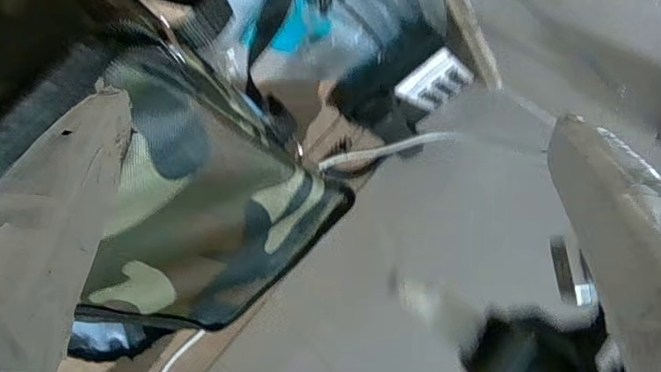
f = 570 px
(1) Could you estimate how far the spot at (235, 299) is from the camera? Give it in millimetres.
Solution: Around 439 millimetres.
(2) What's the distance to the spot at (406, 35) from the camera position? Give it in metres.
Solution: Around 0.669 metres.
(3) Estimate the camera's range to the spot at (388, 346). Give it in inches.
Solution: Around 31.5 inches.
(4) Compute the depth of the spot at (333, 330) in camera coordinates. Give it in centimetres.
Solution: Around 84.8 centimetres.
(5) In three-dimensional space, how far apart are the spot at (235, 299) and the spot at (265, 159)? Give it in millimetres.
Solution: Around 155 millimetres.
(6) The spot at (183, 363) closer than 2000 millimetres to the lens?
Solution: Yep.
